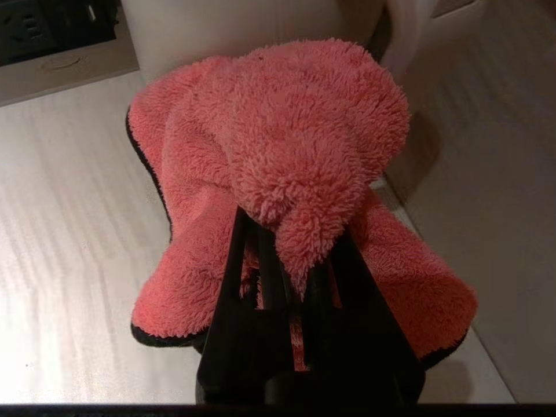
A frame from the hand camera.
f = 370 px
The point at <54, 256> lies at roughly 0.246 m from the camera.
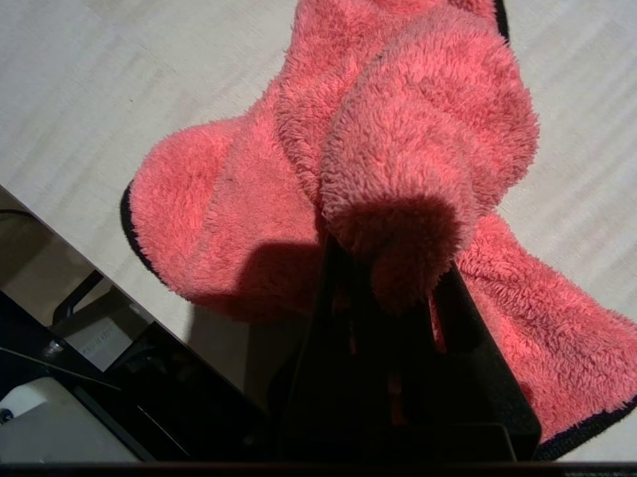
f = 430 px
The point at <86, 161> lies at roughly 0.162 m from the camera.
